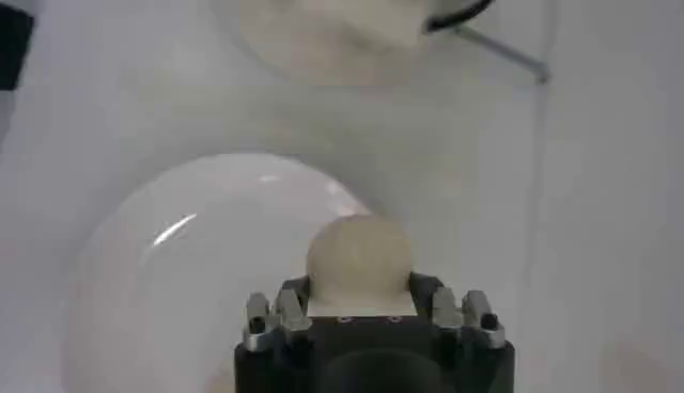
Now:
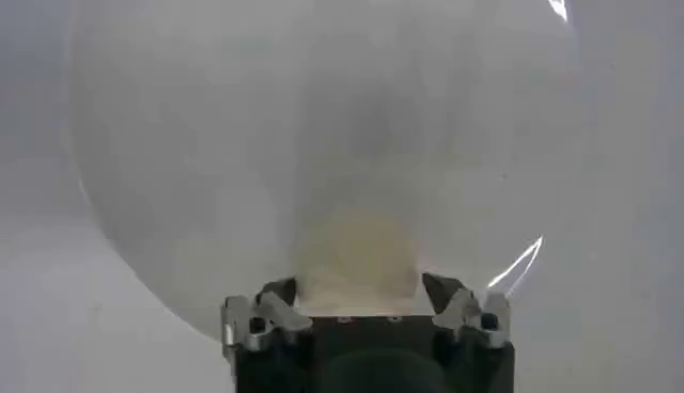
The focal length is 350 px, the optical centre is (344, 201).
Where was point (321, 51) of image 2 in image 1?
[232, 269]
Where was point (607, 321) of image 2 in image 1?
out of view
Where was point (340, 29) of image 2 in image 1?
[246, 255]
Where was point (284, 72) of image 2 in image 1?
[207, 281]
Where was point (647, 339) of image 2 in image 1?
out of view
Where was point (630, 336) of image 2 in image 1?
out of view
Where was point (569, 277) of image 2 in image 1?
out of view
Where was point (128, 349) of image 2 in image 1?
out of view
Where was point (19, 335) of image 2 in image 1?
out of view
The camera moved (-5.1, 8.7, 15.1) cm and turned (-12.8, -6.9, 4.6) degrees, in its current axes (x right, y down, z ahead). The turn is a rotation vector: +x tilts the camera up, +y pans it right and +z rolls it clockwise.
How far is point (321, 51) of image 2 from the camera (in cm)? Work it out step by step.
Same point in image 1: (232, 269)
Lens distortion: small
Corrected for the turn = (232, 269) rotated by (12.8, 6.9, -4.6) degrees = (281, 196)
Parallax in y = 196 - 51 = 145 px
Pixels from centre = 196 - 201 = -5 px
Depth = (focal length * move down - pixels from centre * move ahead) / parallax = (350 * 8.7 - (-5) * 15.1) / 145 = (3045 - (-75.5)) / 145 = 3120.5 / 145 = 21.5 cm
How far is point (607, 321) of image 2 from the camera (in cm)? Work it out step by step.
Same point in image 1: out of view, so can't triangulate
Depth ~ 29.5 cm
